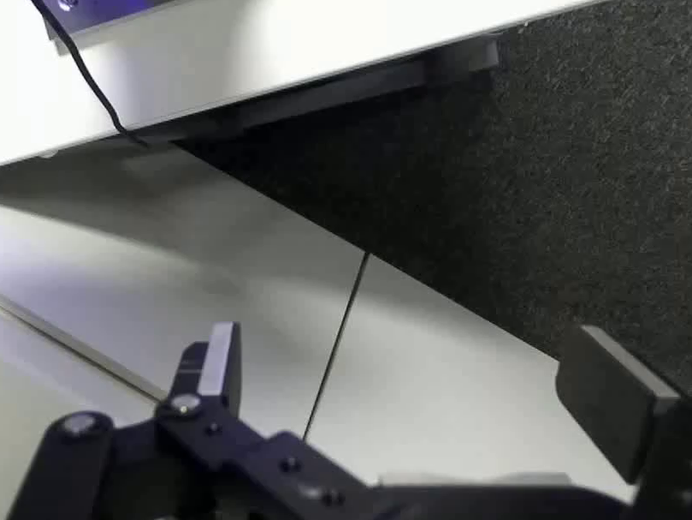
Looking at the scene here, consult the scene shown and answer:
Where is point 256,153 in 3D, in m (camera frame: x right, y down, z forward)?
(-0.185, -0.218, 1.276)

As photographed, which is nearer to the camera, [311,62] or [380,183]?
[311,62]

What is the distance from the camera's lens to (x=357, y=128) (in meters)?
1.246

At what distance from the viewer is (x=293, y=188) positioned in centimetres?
129.0

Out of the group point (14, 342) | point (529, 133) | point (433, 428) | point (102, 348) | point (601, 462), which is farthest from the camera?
point (529, 133)

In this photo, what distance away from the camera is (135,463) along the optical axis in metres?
0.106

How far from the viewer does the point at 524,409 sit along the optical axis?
0.849 metres

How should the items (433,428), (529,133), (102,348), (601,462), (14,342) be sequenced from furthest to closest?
(529,133), (601,462), (433,428), (102,348), (14,342)

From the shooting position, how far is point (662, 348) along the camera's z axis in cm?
129.8

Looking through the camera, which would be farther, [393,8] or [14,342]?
[393,8]

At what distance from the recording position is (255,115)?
1179 mm

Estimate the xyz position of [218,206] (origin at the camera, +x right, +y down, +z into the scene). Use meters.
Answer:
(-0.199, -0.084, 0.965)

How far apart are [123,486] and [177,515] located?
0.043ft

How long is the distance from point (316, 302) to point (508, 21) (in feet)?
1.437

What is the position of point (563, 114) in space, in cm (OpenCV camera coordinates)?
(39.9, -26.9, 120.6)

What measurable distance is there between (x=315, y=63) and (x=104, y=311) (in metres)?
0.260

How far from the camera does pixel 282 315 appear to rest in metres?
0.695

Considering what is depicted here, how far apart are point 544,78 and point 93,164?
0.818 m

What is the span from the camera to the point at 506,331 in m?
1.318

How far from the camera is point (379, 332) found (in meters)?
0.818

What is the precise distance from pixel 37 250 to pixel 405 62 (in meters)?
0.776

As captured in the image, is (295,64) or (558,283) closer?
(295,64)

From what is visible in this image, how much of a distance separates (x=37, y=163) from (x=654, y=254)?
1101mm
